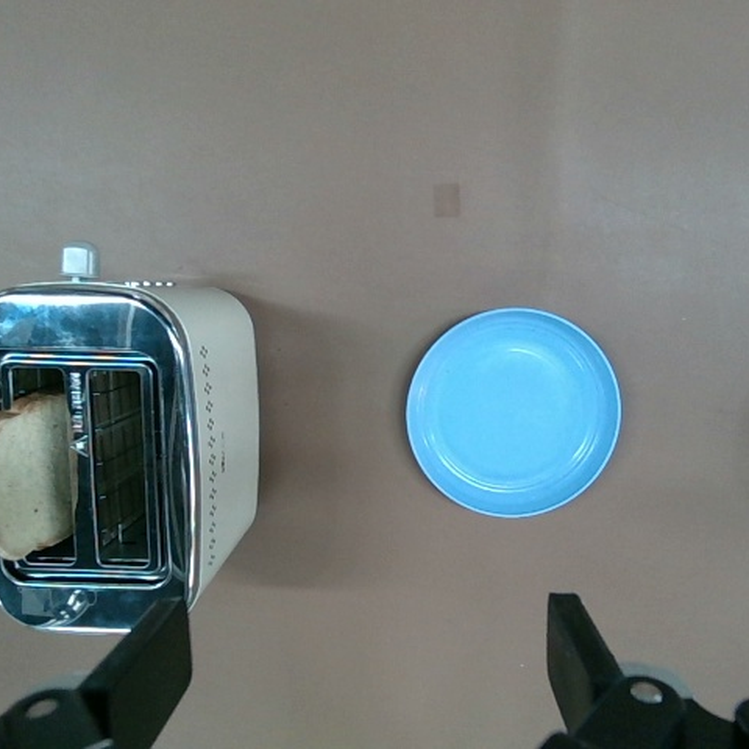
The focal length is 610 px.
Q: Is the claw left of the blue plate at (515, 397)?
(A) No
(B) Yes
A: B
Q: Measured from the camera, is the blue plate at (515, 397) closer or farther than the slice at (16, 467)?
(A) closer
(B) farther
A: B
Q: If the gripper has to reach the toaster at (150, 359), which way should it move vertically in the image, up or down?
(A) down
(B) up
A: B
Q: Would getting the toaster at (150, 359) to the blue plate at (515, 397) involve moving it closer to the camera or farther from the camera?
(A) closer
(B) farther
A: B
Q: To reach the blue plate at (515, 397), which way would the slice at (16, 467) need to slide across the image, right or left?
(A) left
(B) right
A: B
